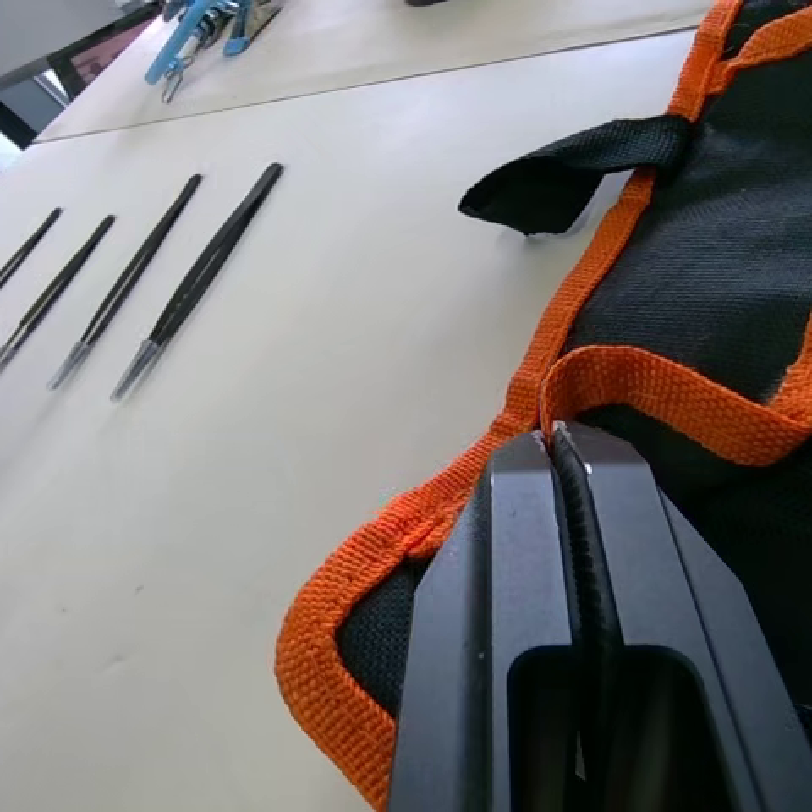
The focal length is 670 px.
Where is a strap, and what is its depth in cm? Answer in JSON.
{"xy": [533, 195], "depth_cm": 15.8}
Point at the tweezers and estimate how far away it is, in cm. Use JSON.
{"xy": [117, 296], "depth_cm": 28.7}
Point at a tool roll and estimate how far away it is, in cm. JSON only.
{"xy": [804, 345], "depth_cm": 9.9}
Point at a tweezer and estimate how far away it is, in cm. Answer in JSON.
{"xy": [207, 266], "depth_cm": 25.8}
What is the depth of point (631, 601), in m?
0.062
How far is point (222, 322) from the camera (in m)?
0.235
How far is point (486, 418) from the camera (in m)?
0.142
